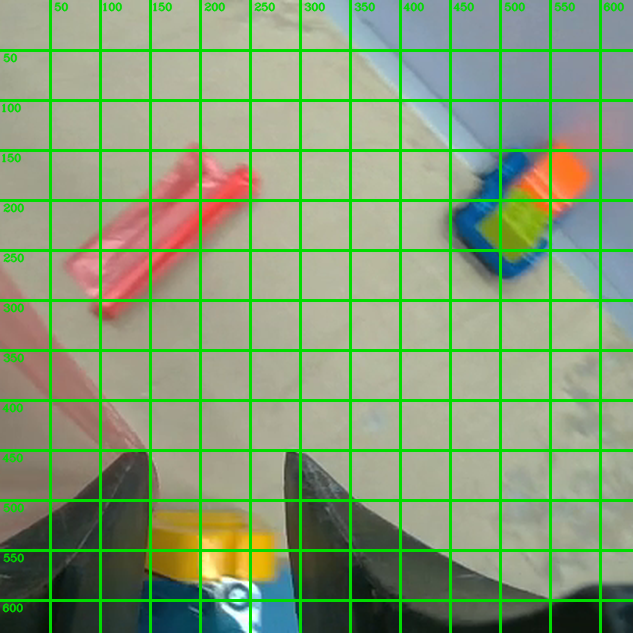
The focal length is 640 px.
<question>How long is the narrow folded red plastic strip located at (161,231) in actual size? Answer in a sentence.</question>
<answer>The maximum extent of the narrow folded red plastic strip located at (161,231) is roughly 11.2 cm.</answer>
